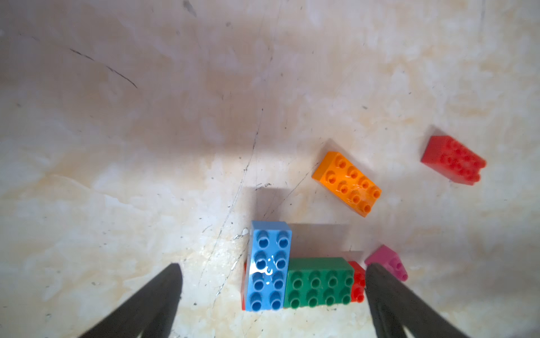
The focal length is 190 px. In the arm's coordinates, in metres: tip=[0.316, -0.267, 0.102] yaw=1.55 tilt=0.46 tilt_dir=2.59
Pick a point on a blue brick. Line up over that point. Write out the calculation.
Blue brick: at (267, 249)
Where the gripper would land: (255, 231)
Error right in the picture ≈ 0.009 m
Error up in the picture ≈ -0.014 m
Picture right, in the arm's axes = (cos(yaw), sin(yaw)) = (cos(1.55), sin(1.55)) = (0.021, 1.000)
Picture up, in the arm's axes = (-sin(yaw), cos(yaw)) = (-1.000, 0.021)
Move = error right * picture right + error up * picture up = 0.009 * (0.021, 1.000) + (-0.014) * (-1.000, 0.021) = (0.014, 0.009) m
New position = tip + move = (0.316, -0.267) + (0.014, 0.009) = (0.330, -0.258) m
Length of the move = sqrt(0.014^2 + 0.009^2) = 0.017 m
Lined up to begin with (within 0.02 m)? 0.017 < 0.02, so yes
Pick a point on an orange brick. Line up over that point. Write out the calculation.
Orange brick: at (348, 183)
Where the gripper would land: (255, 231)
Error right in the picture ≈ 0.090 m
Error up in the picture ≈ 0.030 m
Picture right, in the arm's axes = (cos(yaw), sin(yaw)) = (cos(1.55), sin(1.55)) = (0.021, 1.000)
Picture up, in the arm's axes = (-sin(yaw), cos(yaw)) = (-1.000, 0.021)
Move = error right * picture right + error up * picture up = 0.090 * (0.021, 1.000) + 0.030 * (-1.000, 0.021) = (-0.028, 0.091) m
New position = tip + move = (0.316, -0.267) + (-0.028, 0.091) = (0.288, -0.176) m
Length of the move = sqrt((-0.028)^2 + 0.091^2) = 0.095 m
Lined up to begin with (within 0.02 m)? 0.095 >= 0.02, so no
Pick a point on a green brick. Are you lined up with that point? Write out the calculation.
Green brick: at (320, 282)
Where the gripper would land: (255, 231)
Error right in the picture ≈ 0.055 m
Error up in the picture ≈ -0.046 m
Picture right, in the arm's axes = (cos(yaw), sin(yaw)) = (cos(1.55), sin(1.55)) = (0.021, 1.000)
Picture up, in the arm's axes = (-sin(yaw), cos(yaw)) = (-1.000, 0.021)
Move = error right * picture right + error up * picture up = 0.055 * (0.021, 1.000) + (-0.046) * (-1.000, 0.021) = (0.047, 0.054) m
New position = tip + move = (0.316, -0.267) + (0.047, 0.054) = (0.363, -0.213) m
Length of the move = sqrt(0.047^2 + 0.054^2) = 0.072 m
Lined up (within 0.02 m)? 0.072 >= 0.02, so no
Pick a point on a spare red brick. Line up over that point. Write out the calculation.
Spare red brick: at (453, 159)
Where the gripper would land: (255, 231)
Error right in the picture ≈ 0.217 m
Error up in the picture ≈ 0.051 m
Picture right, in the arm's axes = (cos(yaw), sin(yaw)) = (cos(1.55), sin(1.55)) = (0.021, 1.000)
Picture up, in the arm's axes = (-sin(yaw), cos(yaw)) = (-1.000, 0.021)
Move = error right * picture right + error up * picture up = 0.217 * (0.021, 1.000) + 0.051 * (-1.000, 0.021) = (-0.046, 0.218) m
New position = tip + move = (0.316, -0.267) + (-0.046, 0.218) = (0.270, -0.049) m
Length of the move = sqrt((-0.046)^2 + 0.218^2) = 0.223 m
Lined up to begin with (within 0.02 m)? 0.223 >= 0.02, so no
